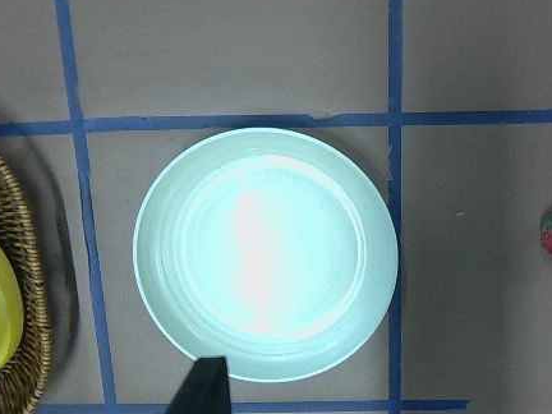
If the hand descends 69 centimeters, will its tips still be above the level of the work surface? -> no
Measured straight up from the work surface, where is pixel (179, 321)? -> 1.6 centimeters
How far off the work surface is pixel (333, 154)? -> 2.3 centimeters
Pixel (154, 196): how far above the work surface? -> 2.0 centimeters
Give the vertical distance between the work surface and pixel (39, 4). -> 0.0 centimeters
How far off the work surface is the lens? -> 45.5 centimeters
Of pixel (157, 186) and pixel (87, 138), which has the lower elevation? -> pixel (87, 138)
